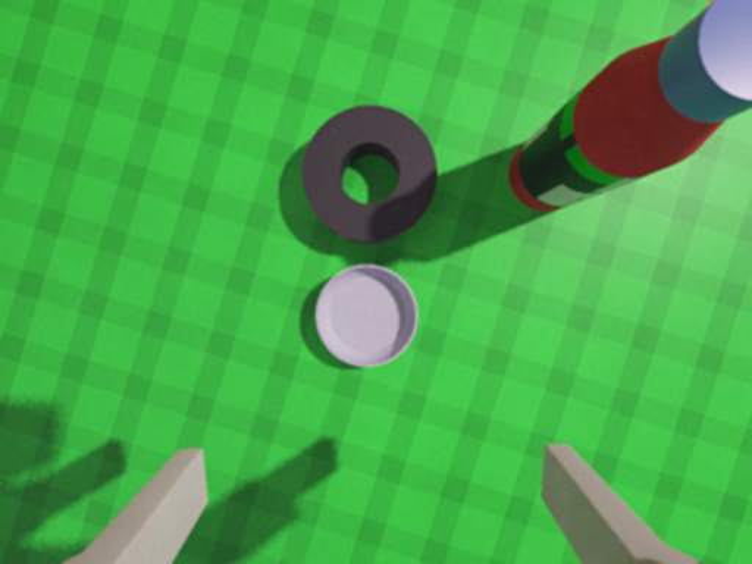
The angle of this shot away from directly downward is 1 degree.
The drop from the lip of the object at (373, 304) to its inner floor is 0.010 meters.
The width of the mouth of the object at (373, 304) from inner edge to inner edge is 0.053 meters.
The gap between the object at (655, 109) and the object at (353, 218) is 0.044 meters.
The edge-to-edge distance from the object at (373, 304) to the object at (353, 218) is 0.012 meters.
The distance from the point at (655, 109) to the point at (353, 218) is 0.125 meters.
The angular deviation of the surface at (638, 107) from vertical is 21 degrees.
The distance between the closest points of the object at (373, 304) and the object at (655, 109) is 0.081 meters.
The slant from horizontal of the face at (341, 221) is 0 degrees.
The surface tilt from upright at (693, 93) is 0 degrees.
